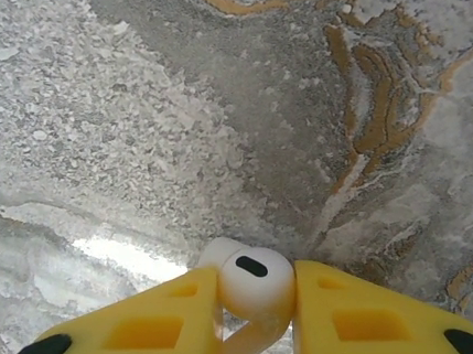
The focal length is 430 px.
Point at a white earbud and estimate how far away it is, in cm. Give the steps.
Pixel: (256, 283)
Endpoints: (238, 242), (265, 348)
Apparent size = sqrt((265 - 238)^2 + (348 - 242)^2) = 109 px
True size ≈ 2.3 cm
Depth = focal length * true size / apparent size = 430 * 2.3 / 109 = 9.1 cm
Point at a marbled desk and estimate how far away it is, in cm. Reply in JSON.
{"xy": [63, 23], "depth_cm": 9.5}
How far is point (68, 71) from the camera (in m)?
0.097
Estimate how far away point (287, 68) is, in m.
0.088
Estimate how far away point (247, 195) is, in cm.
9.4
